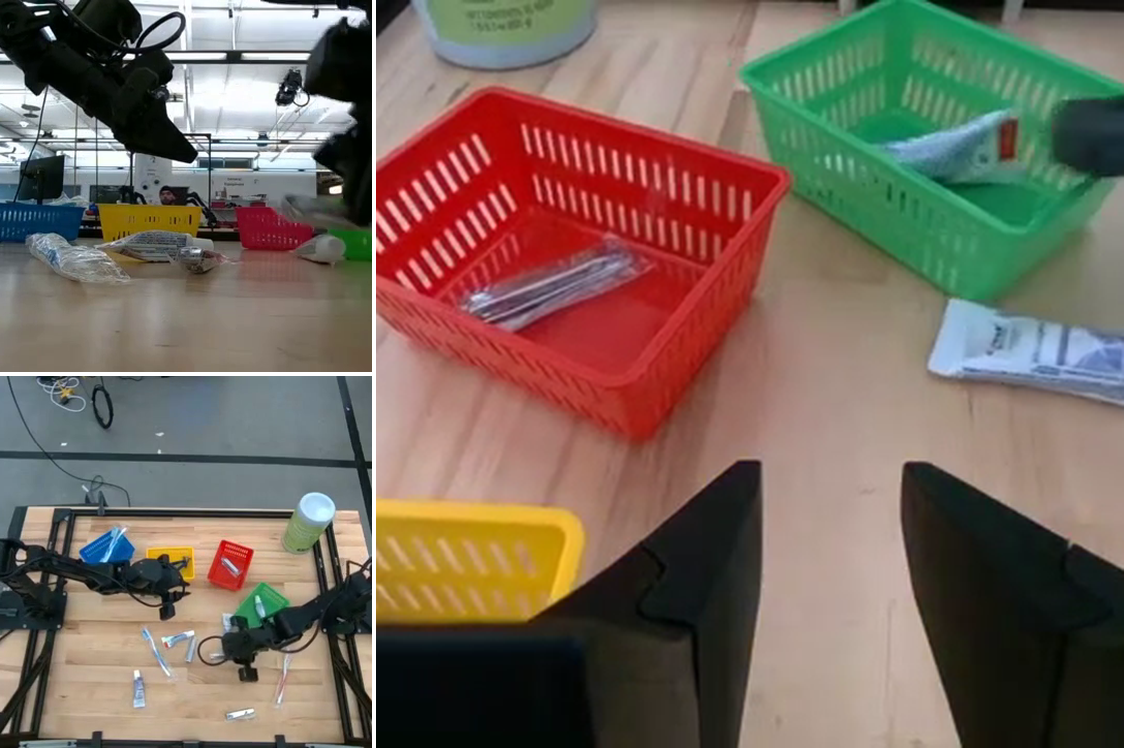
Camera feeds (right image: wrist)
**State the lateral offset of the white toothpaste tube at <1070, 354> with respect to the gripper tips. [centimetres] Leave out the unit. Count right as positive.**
9.9

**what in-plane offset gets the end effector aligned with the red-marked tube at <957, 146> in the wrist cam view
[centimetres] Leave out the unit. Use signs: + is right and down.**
(7.3, -5.1)

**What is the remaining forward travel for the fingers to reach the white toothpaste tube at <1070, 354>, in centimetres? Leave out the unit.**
14.0

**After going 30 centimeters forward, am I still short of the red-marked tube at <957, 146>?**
No.

